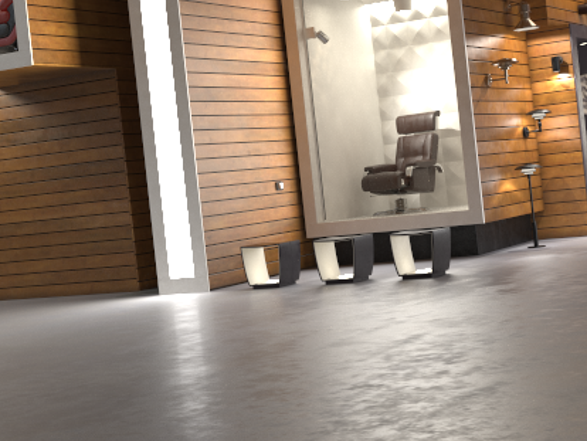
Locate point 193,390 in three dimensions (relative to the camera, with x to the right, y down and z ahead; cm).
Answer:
(-46, 79, 594)

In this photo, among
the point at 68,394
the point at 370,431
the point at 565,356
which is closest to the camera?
the point at 370,431

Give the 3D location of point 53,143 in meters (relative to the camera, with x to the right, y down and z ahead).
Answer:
(-2.43, -0.79, 13.18)

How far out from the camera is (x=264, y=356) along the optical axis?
22.4 ft

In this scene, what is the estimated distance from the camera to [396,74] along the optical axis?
1434 centimetres

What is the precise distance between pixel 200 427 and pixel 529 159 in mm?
8932

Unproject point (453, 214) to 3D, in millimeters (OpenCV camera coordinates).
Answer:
(1567, -54, 12275)

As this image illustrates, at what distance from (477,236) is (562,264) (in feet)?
7.04

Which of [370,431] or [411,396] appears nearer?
[370,431]

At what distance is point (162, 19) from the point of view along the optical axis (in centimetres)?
1175

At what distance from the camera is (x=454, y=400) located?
4.88 m

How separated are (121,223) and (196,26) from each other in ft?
7.28

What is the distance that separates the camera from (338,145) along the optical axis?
13592 mm

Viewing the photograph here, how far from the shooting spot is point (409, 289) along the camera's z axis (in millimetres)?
9617

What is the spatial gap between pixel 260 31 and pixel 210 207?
2.07 meters

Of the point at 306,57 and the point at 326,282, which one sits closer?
the point at 326,282

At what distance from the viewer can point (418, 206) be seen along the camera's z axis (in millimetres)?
14310

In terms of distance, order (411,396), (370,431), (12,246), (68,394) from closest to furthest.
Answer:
(370,431) < (411,396) < (68,394) < (12,246)

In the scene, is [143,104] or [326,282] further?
[143,104]

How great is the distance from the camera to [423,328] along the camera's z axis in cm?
721

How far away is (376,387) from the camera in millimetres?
5394

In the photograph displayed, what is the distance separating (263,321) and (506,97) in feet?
17.4

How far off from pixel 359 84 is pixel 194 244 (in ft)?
11.0
